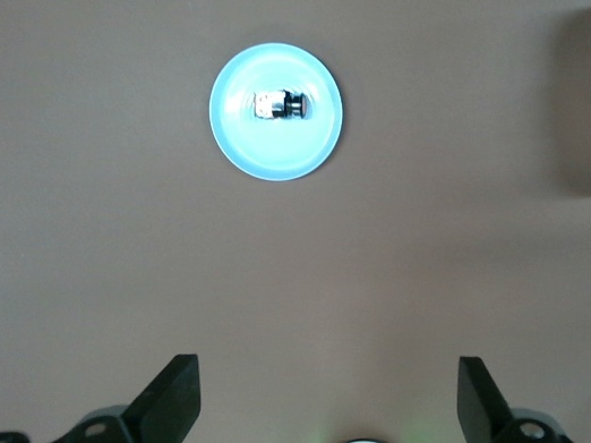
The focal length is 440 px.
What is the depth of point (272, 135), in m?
0.625
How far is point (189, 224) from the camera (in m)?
0.660
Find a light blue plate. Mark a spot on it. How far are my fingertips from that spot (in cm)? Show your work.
Where the fingertips would meet: at (329, 380), depth: about 16.4 cm
Light blue plate: at (276, 150), depth: about 62.9 cm
Forward = object depth - fingertip depth = 62.9 - 16.4 = 46.5 cm
Right of the fingertips: about -10.4 cm
Down from the fingertips: about -15.4 cm
Total distance = sqrt(forward^2 + right^2 + down^2) = sqrt(46.5^2 + (-10.4)^2 + (-15.4)^2) = 50.1 cm
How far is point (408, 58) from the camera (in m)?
0.603
